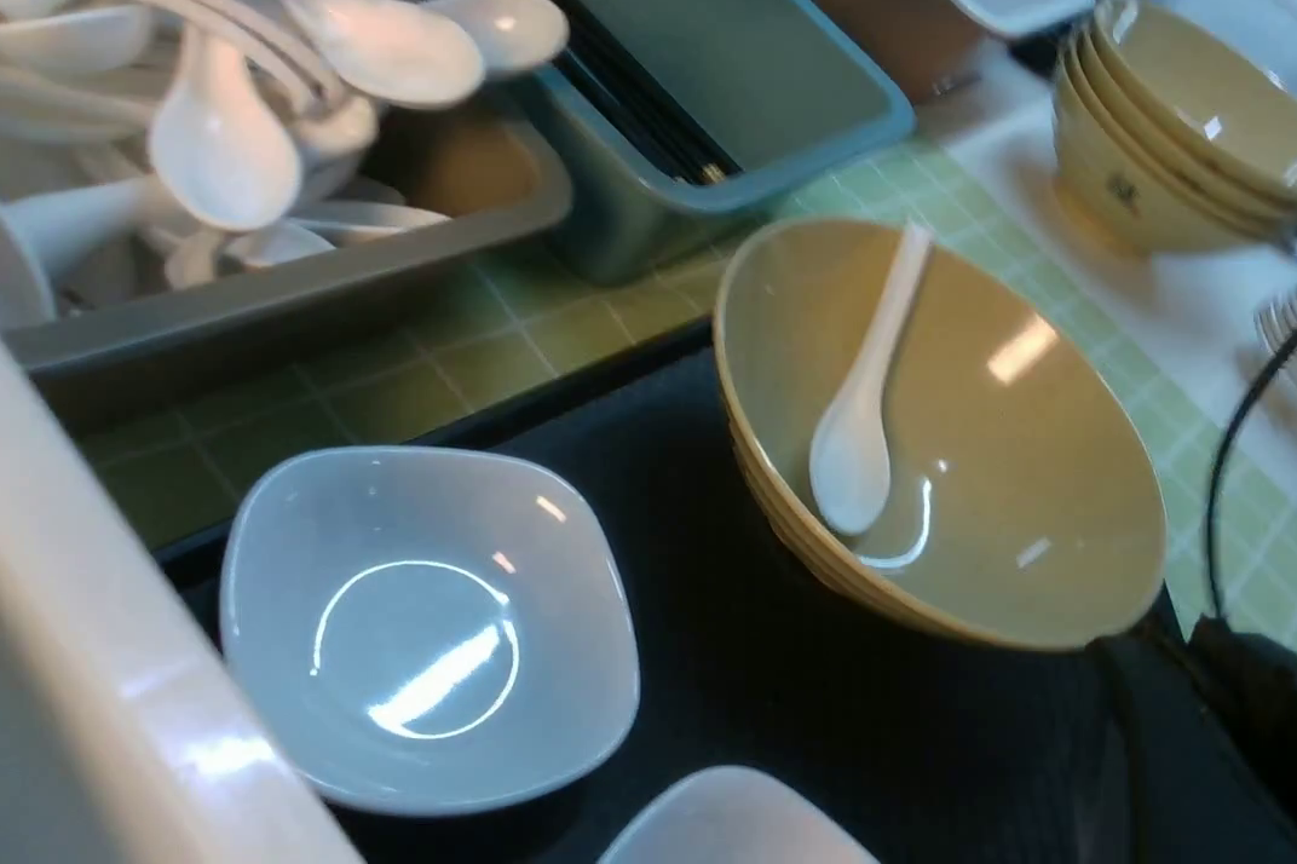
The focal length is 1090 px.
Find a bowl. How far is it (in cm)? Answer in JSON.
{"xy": [428, 638], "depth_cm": 36.2}
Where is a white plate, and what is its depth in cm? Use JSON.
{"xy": [730, 817], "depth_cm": 35.6}
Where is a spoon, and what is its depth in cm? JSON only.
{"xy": [218, 139], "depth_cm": 33.8}
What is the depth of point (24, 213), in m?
0.320
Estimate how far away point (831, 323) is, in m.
0.527
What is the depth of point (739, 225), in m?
0.594
